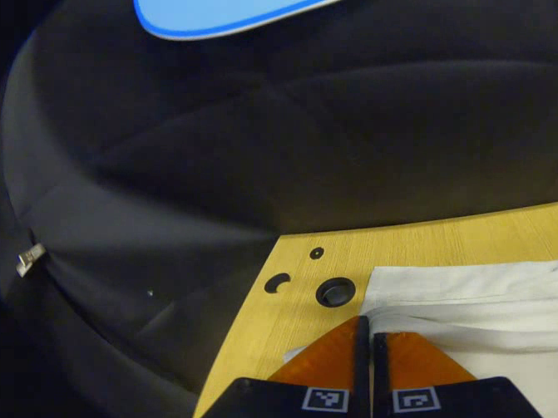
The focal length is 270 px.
depth reading for the wooden table located at (473, 239) (mm) = 285
measured distance pixel (548, 80) to pixel (152, 135) (mm) = 441
pixel (253, 375) distance from lens (mm) = 263
